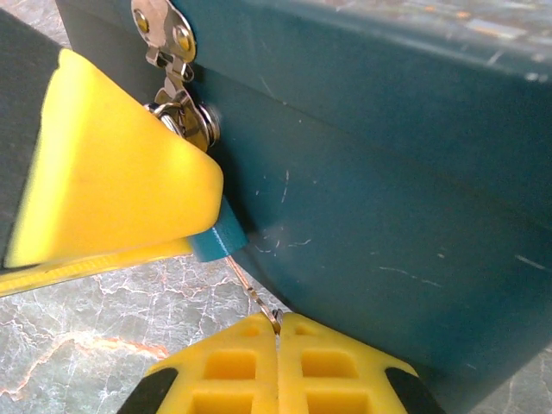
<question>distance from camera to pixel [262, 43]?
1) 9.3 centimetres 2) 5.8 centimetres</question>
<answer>2)</answer>
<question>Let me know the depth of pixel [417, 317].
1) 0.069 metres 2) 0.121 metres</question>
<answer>1)</answer>
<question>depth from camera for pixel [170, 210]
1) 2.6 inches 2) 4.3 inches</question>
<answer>1)</answer>
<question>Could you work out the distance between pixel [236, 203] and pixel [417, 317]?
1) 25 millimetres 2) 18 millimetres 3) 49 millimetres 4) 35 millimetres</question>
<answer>3)</answer>
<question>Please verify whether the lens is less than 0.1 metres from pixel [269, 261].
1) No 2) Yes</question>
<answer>2)</answer>
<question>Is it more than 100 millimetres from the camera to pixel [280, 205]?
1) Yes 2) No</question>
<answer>2)</answer>
